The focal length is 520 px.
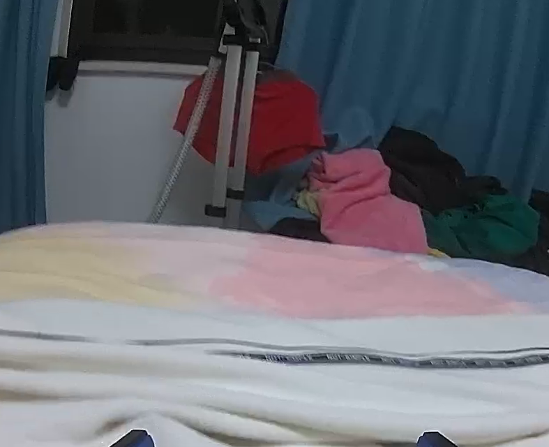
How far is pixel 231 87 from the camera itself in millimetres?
1246

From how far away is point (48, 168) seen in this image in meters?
1.864

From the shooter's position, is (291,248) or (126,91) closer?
(291,248)

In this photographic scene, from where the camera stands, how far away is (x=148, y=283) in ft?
1.991

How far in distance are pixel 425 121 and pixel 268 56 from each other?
0.600 m

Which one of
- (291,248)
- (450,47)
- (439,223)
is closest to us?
(291,248)

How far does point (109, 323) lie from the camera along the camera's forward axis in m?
0.467

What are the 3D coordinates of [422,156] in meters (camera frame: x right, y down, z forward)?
(0.485, -0.234, 1.694)

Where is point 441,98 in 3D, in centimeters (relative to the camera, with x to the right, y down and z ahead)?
(59.4, -47.1, 181.1)

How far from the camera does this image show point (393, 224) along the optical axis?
4.774 ft

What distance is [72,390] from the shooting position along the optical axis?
338 mm

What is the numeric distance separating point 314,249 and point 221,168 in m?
0.606

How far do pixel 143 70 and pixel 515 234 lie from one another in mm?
1346

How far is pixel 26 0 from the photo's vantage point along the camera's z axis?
1576 millimetres

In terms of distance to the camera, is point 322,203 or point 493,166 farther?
point 493,166

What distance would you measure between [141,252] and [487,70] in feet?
5.203

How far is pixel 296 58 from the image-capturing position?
5.585 feet

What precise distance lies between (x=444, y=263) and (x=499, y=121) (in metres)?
1.245

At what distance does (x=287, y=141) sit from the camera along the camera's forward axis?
1.502 metres

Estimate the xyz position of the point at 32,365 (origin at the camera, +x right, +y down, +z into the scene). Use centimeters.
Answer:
(-18.4, 10.0, 35.6)

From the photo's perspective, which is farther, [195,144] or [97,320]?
[195,144]

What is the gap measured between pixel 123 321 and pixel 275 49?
4.753ft

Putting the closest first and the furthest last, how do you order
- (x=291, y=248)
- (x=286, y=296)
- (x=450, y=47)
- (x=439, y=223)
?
(x=286, y=296) < (x=291, y=248) < (x=439, y=223) < (x=450, y=47)
